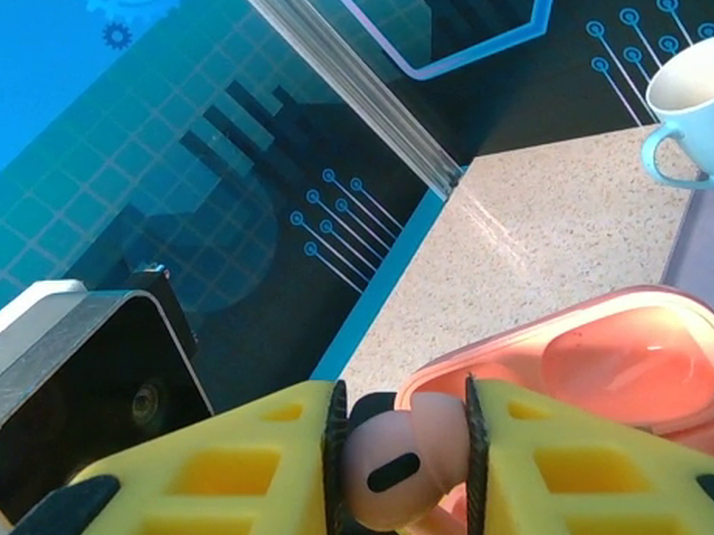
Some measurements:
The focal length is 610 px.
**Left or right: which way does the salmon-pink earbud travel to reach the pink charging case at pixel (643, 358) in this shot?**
right

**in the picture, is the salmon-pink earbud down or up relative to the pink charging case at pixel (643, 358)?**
down

